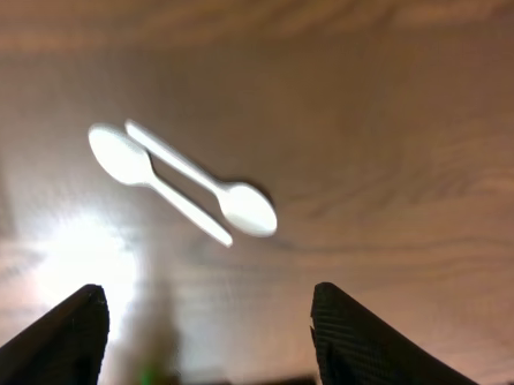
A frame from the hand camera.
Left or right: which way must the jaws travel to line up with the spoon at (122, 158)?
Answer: left
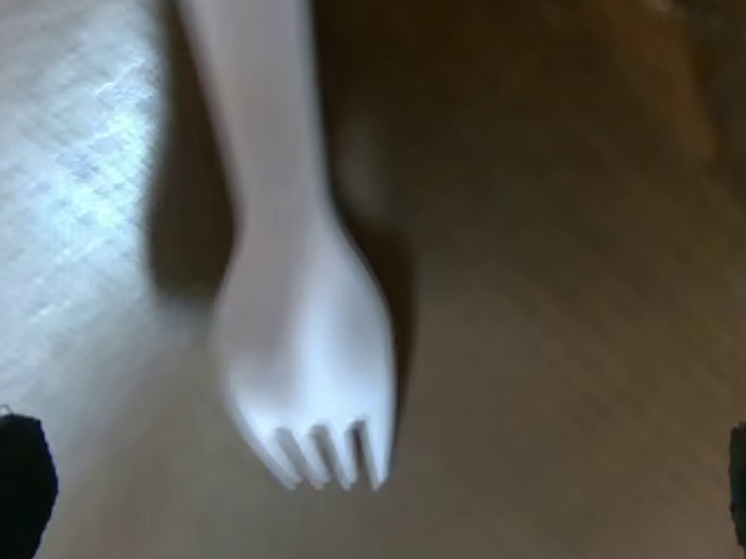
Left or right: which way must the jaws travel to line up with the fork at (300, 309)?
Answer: left
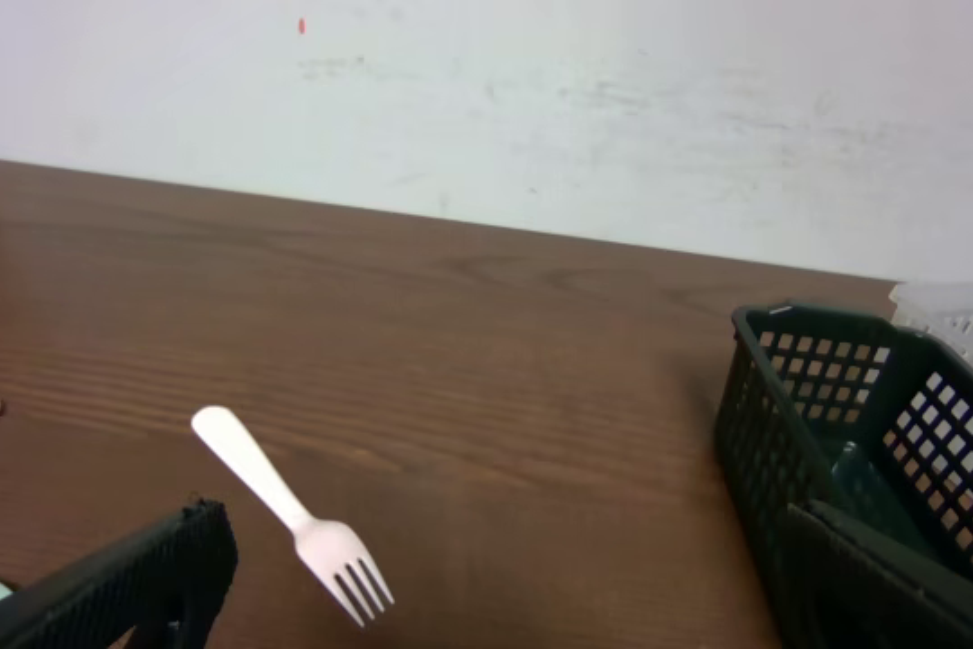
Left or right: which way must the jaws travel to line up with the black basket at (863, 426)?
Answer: right
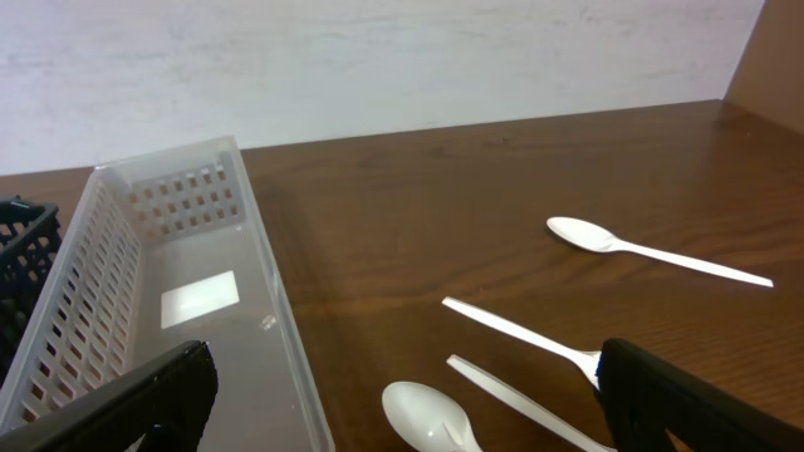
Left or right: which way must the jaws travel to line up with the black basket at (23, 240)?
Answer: left
